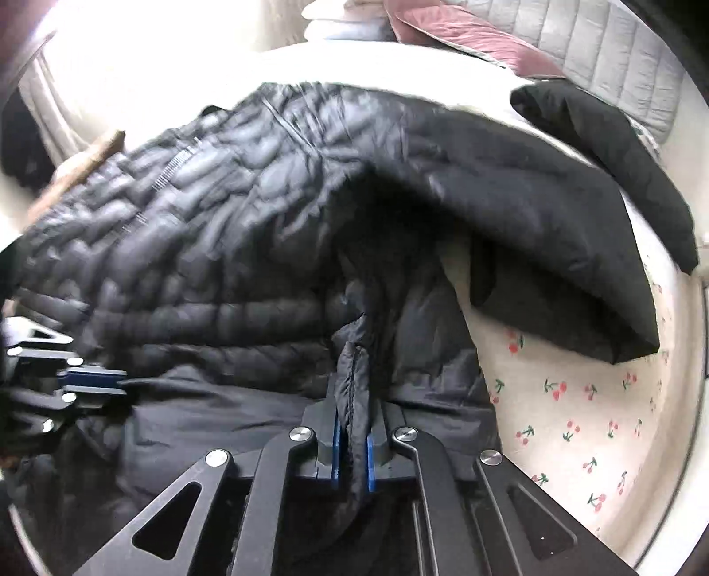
depth of the point at (228, 354): 12.3 centimetres
range the point at (295, 148) to the point at (194, 385): 17.6 centimetres
depth of the point at (576, 376): 13.5 centimetres
viewer distance to the point at (295, 148): 17.9 centimetres
distance to the point at (290, 107) minus distance to the point at (194, 385): 12.1 centimetres
the point at (505, 142) depth: 14.1 centimetres
